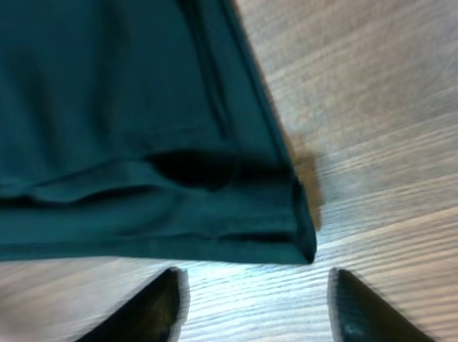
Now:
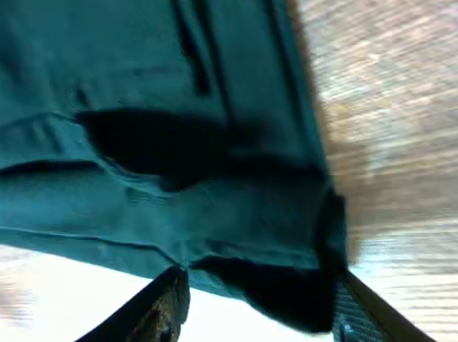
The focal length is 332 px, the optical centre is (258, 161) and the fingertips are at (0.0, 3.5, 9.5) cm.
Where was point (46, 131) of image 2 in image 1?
[119, 169]
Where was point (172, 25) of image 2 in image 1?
[207, 104]
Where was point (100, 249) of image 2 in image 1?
[151, 245]
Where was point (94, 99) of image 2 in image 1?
[156, 146]
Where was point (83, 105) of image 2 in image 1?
[148, 150]
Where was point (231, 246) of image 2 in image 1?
[245, 222]
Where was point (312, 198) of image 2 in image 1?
[287, 186]
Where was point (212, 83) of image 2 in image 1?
[228, 133]
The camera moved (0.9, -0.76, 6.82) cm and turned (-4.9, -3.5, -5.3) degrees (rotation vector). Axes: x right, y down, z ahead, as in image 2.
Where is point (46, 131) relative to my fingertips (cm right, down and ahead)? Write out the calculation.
In image 1: (119, 169)
Lens distortion: small
With the camera's turn undone = (119, 169) rotated by (4.9, 3.5, 5.3) degrees = (143, 129)
Disparity in x = 143 − 46 = 97 px
Pixels from centre = 143 − 258 = -115 px
Depth = (focal length × move right − pixels from centre × move ahead) / disparity = (332 × 0.9 − (-115) × 6.82) / 97 = (298.8 − (-784.3)) / 97 = 1083.1 / 97 = 11.2 cm
Right of the camera = (x − centre x) × depth / focal length = (46 − 258) × 11.2 / 332 = -7.2 cm
Down from the camera = (y − centre y) × depth / focal length = (131 − 161) × 11.2 / 332 = -1.0 cm
Offset = (right, down, depth) − fingertips = (-7.2, -1.0, 11.2) − (0.0, 3.5, 9.5) = (-7.2, -4.5, 1.7) cm
Would the fingertips close on that exact spot? no
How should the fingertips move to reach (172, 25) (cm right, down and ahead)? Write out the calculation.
In image 1: (207, 104)
Lens distortion: small
With the camera's turn undone = (207, 104) rotated by (4.9, 3.5, 5.3) degrees = (234, 71)
Disparity in x = 234 − 172 = 62 px
Pixels from centre = 234 − 258 = -24 px
Depth = (focal length × move right − pixels from centre × move ahead) / disparity = (332 × 0.9 − (-24) × 6.82) / 62 = (298.8 − (-163.68)) / 62 = 462.48 / 62 = 7.5 cm
Right of the camera = (x − centre x) × depth / focal length = (172 − 258) × 7.5 / 332 = -1.9 cm
Down from the camera = (y − centre y) × depth / focal length = (25 − 161) × 7.5 / 332 = -3.1 cm
Offset = (right, down, depth) − fingertips = (-1.9, -3.1, 7.5) − (0.0, 3.5, 9.5) = (-1.9, -6.6, -2.0) cm
Would the fingertips close on that exact spot? no
